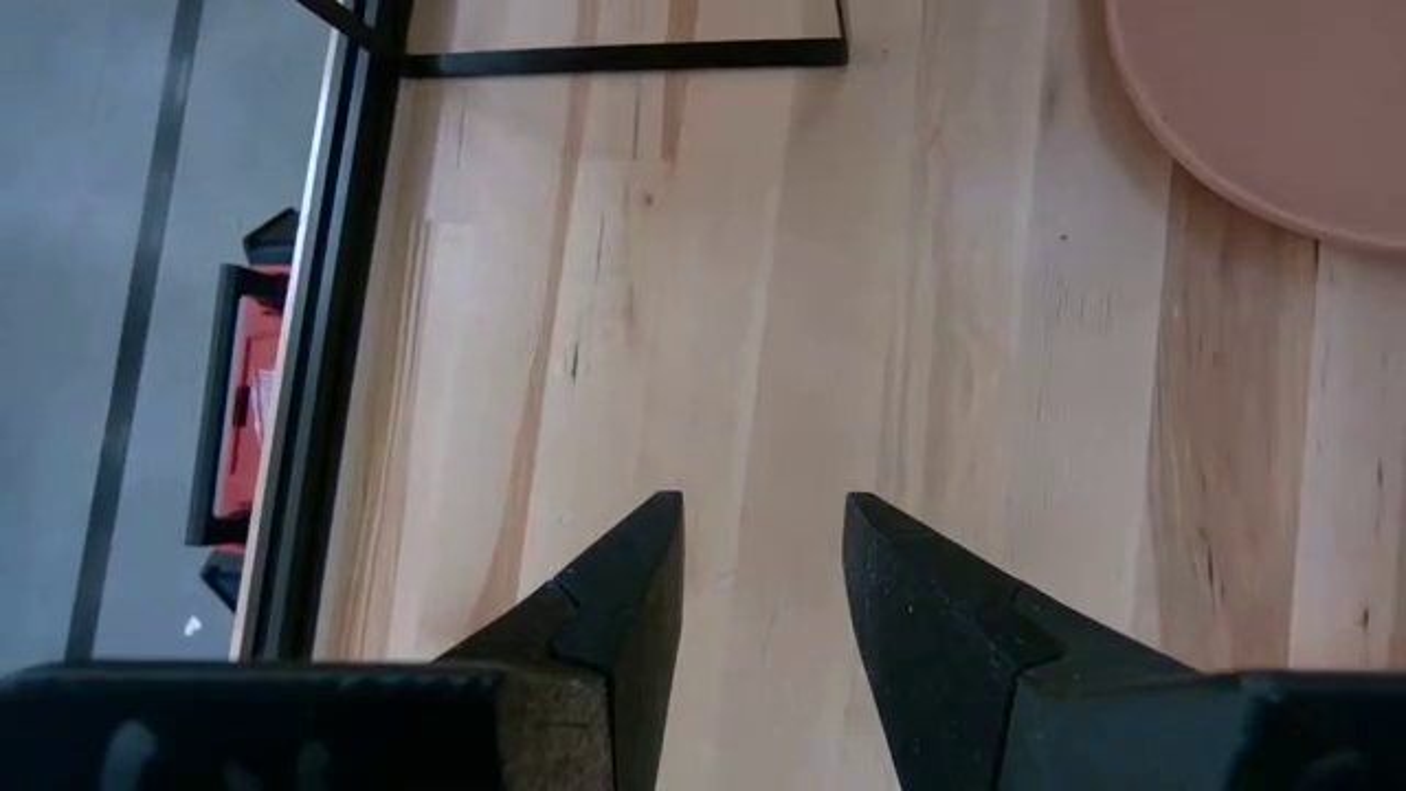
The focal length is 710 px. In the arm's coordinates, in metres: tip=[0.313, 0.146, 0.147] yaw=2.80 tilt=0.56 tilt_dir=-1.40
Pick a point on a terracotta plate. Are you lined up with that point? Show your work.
Terracotta plate: at (1262, 78)
Going straight down, the gripper lands at: (865, 510)
Offset right in the image ≈ 0.136 m
Offset up in the image ≈ 0.144 m
Image right, in the arm's axes = (cos(yaw), sin(yaw)) = (cos(2.80), sin(2.80)) = (-0.942, 0.335)
Image up, in the arm's axes = (-sin(yaw), cos(yaw)) = (-0.335, -0.942)
Move = offset right × image right + offset up × image up = 0.136 × (-0.942, 0.335) + 0.144 × (-0.335, -0.942) = (-0.176, -0.090) m
New position = tip + move = (0.313, 0.146) + (-0.176, -0.090) = (0.137, 0.056) m
Length of the move = √((-0.176)² + (-0.090)²) = 0.198 m
Lined up (within 0.02 m)? 0.198 ≥ 0.02, so no
